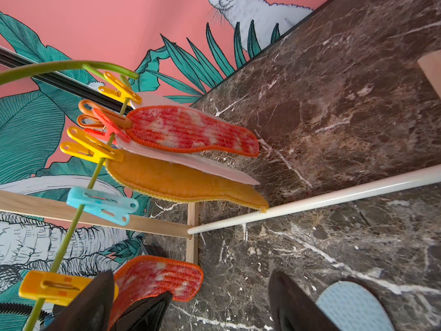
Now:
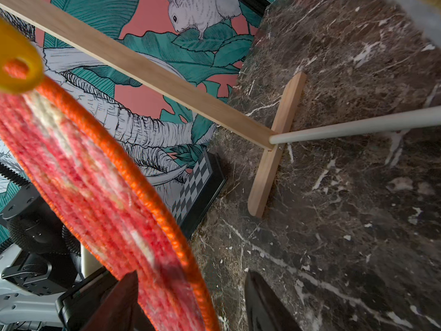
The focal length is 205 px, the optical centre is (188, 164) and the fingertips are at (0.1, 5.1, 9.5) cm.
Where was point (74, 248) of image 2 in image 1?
out of view
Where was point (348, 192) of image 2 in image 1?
[234, 260]
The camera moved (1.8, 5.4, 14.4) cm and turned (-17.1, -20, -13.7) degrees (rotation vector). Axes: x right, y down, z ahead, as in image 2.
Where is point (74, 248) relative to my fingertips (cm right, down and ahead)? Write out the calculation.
Same point in image 1: out of view, so can't triangulate
Estimated depth: about 21.4 cm
Right of the camera: about -12.0 cm
Down from the camera: about 8.3 cm
Offset = (right, down, depth) - fingertips = (-12.0, 8.3, 21.4) - (0.1, 5.1, 9.5) = (-12.1, 3.2, 11.9) cm
Between the fingers? no
